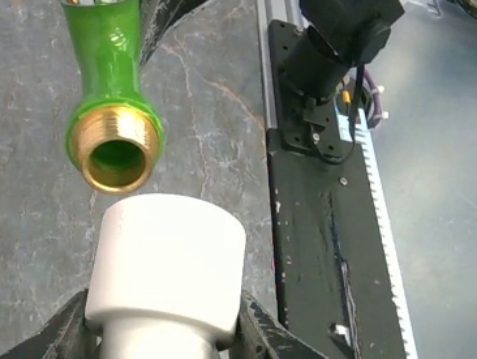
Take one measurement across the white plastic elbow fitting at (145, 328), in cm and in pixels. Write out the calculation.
True size ~ 3.3 cm
Opposite edges: (88, 324), (233, 336)
Apparent size = sqrt((233 - 88)**2 + (336 - 324)**2) = 145 px
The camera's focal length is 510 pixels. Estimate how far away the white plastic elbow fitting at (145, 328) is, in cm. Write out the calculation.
Depth = focal length * true size / apparent size = 510 * 3.3 / 145 = 11.6 cm
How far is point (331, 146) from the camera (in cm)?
53.8
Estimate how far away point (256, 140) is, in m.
0.521
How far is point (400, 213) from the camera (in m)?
0.530
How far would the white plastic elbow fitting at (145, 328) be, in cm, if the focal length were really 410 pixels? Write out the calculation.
Depth = focal length * true size / apparent size = 410 * 3.3 / 145 = 9.3 cm
